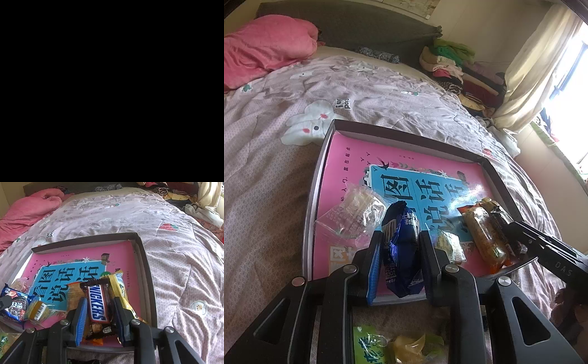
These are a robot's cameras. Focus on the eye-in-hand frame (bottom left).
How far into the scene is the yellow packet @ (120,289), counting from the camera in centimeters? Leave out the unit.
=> 14.6
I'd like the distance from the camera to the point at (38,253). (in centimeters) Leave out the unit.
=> 27.9
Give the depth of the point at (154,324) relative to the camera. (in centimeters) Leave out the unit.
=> 11.2
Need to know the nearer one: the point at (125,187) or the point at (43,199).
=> point at (43,199)
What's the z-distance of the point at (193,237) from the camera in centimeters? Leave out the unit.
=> 26.4
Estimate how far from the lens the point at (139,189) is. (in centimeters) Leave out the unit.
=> 105.3
